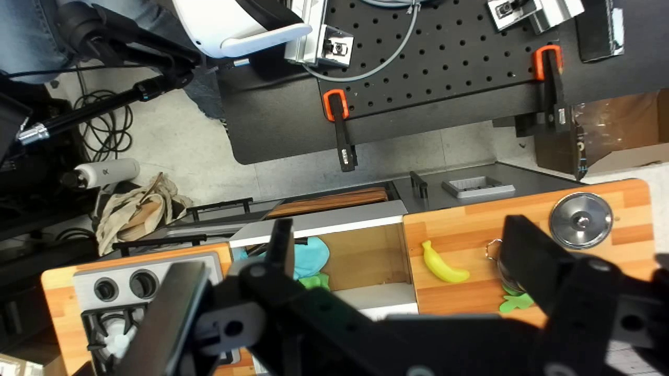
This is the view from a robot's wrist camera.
Point to any table. Don't guess: give "absent" if it isn't shown.
(455, 229)
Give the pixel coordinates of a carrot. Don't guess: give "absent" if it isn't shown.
absent
